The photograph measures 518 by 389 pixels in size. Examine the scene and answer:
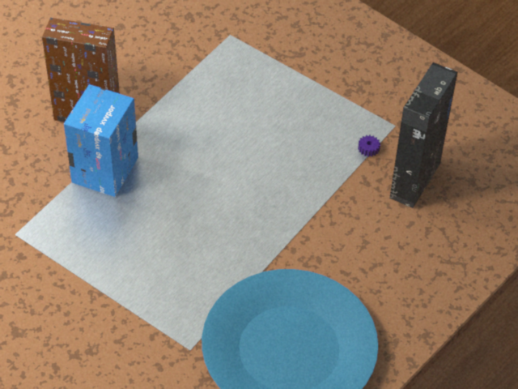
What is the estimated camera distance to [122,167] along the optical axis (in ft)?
6.04

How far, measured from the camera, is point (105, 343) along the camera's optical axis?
67.38 inches

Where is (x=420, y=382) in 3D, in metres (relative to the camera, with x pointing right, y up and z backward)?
(0.299, -0.347, -2.569)

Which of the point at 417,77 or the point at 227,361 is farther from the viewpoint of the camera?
the point at 417,77

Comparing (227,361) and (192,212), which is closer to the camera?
(227,361)

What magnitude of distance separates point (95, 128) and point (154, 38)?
313mm

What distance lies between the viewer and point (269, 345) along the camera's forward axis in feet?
5.61

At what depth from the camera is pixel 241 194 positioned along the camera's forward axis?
6.100 feet

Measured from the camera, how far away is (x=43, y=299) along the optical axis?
5.740 feet

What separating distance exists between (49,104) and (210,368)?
50.0 cm

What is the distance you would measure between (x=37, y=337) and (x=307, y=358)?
0.33m

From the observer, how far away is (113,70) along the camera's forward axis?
73.19 inches

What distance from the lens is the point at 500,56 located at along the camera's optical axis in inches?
121.79

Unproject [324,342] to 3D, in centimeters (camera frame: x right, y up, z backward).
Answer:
(8.1, -18.2, -171.4)

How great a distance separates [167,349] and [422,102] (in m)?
0.44

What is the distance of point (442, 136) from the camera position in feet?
6.02

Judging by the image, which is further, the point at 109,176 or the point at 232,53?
the point at 232,53
